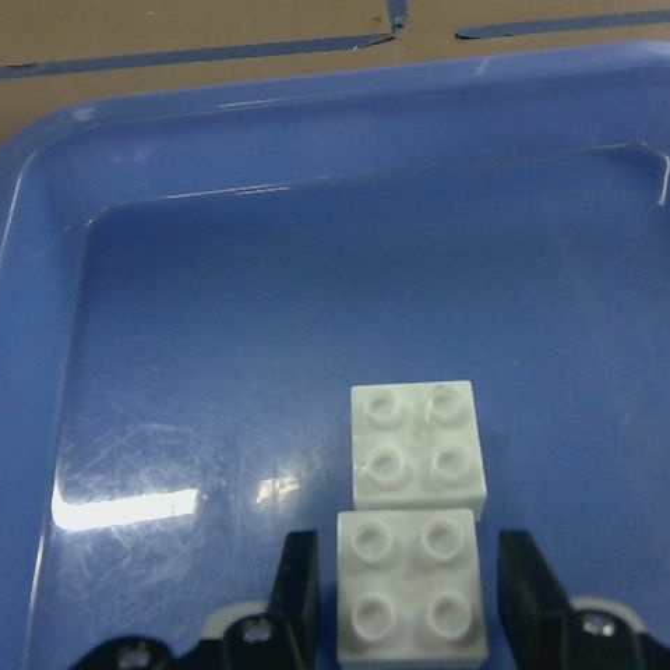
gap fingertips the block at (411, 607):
0.7 inches
